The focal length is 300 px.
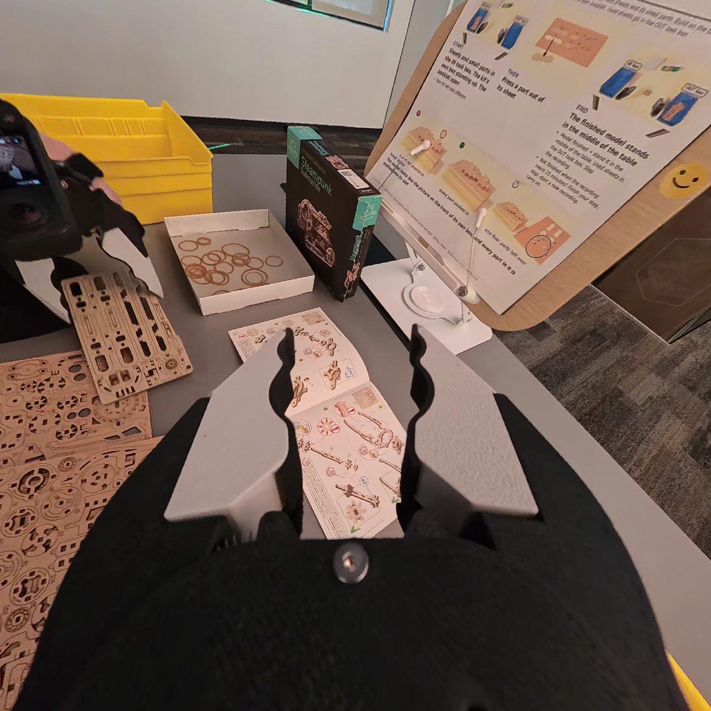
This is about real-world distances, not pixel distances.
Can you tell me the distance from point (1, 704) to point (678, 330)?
298.7cm

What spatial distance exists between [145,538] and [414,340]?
0.334ft

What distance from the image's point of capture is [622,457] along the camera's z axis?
134.9 centimetres

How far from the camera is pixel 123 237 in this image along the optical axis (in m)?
0.300

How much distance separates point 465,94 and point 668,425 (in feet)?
6.677

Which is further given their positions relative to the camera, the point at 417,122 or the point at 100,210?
the point at 417,122

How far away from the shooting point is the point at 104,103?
1.604ft

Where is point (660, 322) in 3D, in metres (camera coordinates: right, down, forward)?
(2.063, -0.224, 2.018)

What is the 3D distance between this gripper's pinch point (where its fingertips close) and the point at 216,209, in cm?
53.9

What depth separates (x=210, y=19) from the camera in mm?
1990

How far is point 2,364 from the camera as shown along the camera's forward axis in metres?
0.311

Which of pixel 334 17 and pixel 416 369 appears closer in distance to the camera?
pixel 416 369

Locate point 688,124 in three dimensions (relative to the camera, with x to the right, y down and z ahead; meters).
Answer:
(0.251, -0.174, 0.225)

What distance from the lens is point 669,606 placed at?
12.89 inches

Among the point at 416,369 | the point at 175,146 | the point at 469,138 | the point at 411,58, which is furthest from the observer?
the point at 411,58

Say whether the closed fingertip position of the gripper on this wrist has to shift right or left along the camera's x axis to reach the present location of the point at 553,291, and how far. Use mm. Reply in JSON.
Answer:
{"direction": "right", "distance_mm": 198}

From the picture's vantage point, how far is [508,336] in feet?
5.530

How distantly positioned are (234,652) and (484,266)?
14.35 inches

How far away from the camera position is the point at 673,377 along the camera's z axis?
70.94 inches

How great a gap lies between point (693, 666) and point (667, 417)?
1824 millimetres

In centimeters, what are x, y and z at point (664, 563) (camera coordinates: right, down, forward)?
(36.8, 24.7, 35.5)

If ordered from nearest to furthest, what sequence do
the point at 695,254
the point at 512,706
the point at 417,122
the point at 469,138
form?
1. the point at 512,706
2. the point at 469,138
3. the point at 417,122
4. the point at 695,254

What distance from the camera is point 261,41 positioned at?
219.6cm

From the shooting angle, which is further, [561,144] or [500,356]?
[500,356]

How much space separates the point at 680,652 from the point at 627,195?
45.1 cm

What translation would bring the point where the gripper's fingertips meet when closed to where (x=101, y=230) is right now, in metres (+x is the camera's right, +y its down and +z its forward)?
(-0.242, -0.107, 0.134)

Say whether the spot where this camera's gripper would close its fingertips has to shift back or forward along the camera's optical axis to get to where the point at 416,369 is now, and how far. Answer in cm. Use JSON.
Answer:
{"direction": "back", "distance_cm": 4.8}
